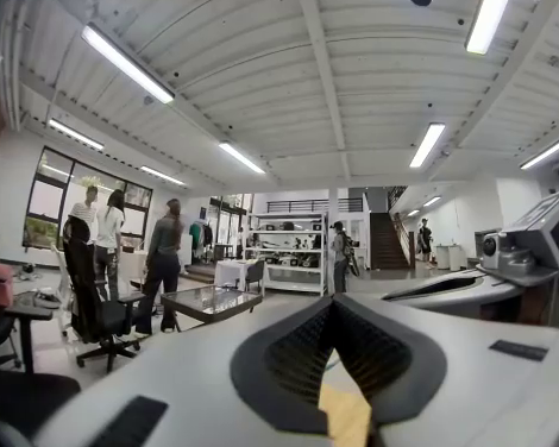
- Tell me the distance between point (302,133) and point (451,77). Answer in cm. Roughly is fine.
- 214 cm.
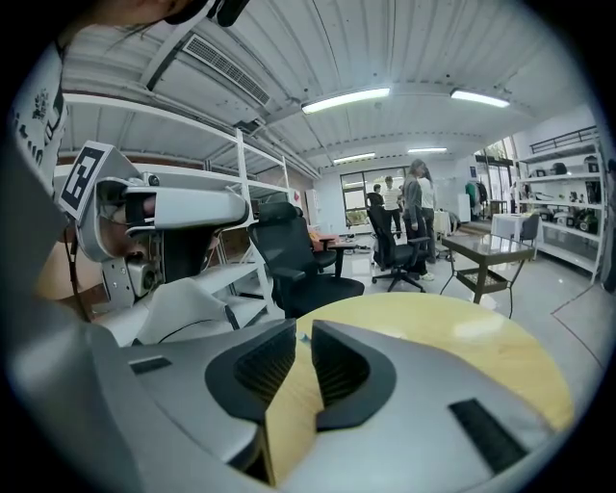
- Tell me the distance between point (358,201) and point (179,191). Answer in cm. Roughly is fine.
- 476 cm.
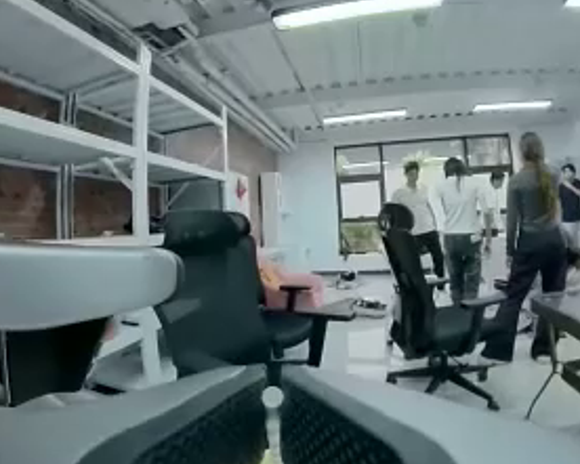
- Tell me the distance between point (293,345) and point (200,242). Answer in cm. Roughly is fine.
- 73 cm.
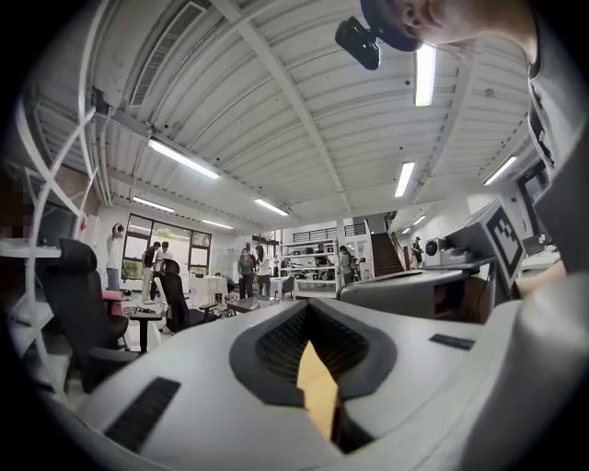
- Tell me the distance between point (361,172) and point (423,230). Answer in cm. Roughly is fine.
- 350 cm.
